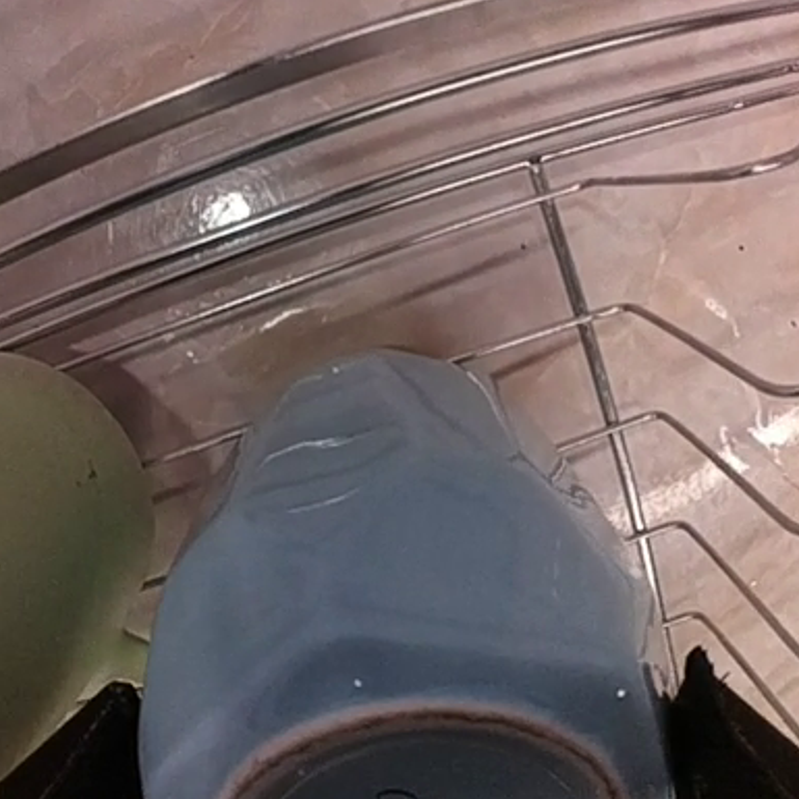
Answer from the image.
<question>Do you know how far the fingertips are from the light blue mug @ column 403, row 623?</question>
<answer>approx. 0.031m</answer>
